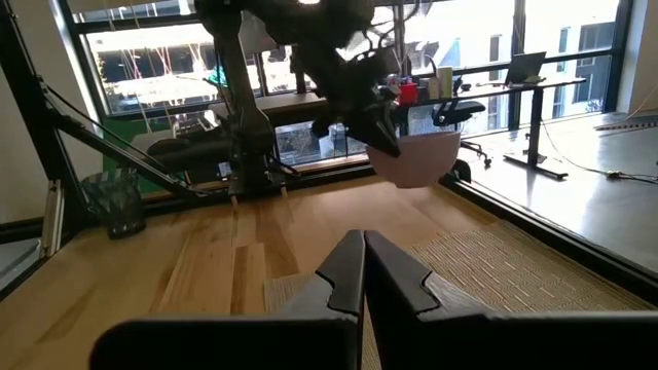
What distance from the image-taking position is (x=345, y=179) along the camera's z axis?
0.794m

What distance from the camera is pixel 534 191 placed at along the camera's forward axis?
107.12 inches

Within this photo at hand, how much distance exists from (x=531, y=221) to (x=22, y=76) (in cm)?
87.0

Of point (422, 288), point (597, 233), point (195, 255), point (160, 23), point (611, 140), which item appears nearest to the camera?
point (422, 288)

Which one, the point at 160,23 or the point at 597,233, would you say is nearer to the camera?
the point at 597,233

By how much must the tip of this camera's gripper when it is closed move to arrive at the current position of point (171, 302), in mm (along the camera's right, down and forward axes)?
(-212, 126, 303)

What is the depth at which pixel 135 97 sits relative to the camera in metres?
2.936

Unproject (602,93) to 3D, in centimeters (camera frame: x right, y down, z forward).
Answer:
(337.1, -116.8, 416.6)

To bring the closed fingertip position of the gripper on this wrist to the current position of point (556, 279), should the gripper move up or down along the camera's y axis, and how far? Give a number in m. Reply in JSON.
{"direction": "down", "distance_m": 0.086}

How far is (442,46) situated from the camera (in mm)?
3514

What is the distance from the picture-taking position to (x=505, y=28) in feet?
11.833

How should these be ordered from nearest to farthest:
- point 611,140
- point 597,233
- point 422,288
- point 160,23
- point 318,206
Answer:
point 422,288 → point 318,206 → point 597,233 → point 160,23 → point 611,140

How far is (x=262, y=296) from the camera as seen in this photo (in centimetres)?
40.5

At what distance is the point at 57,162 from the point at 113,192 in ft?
0.434

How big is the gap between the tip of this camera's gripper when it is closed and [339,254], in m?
0.026

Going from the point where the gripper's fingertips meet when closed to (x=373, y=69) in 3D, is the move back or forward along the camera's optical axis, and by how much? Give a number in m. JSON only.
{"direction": "forward", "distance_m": 0.337}

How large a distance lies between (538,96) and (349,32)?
3242 millimetres

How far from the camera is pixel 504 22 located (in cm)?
358.5

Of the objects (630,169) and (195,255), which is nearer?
(195,255)

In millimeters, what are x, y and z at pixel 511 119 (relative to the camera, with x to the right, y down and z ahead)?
(2015, -755, 3797)

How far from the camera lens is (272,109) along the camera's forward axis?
1.292 m

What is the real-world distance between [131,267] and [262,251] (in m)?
0.202

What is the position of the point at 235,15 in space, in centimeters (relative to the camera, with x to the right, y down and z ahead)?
(-19.6, -33.8, 66.3)

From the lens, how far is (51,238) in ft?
1.923

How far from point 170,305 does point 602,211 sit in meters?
2.767

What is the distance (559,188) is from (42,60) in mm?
4014

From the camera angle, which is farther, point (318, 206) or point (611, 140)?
point (611, 140)
